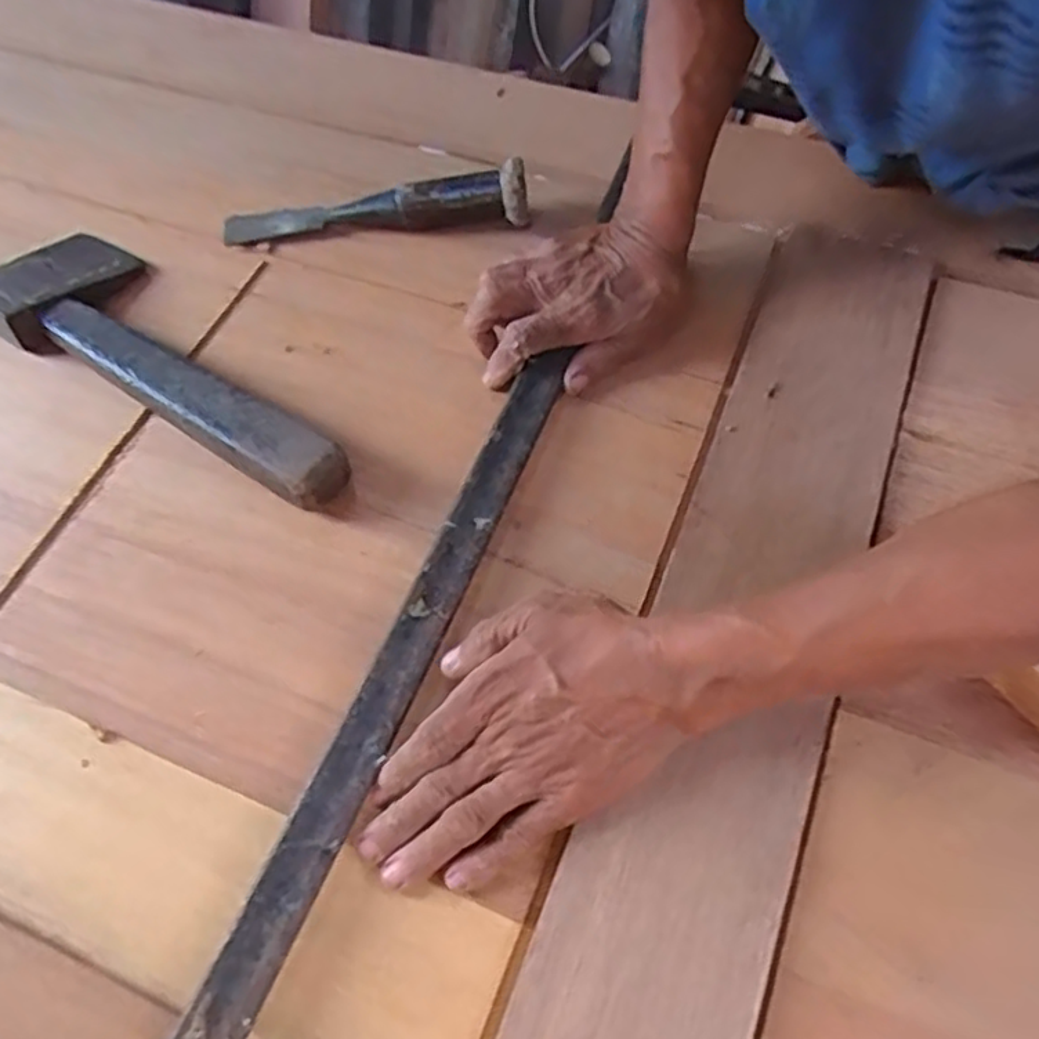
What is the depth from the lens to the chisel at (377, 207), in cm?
61.7
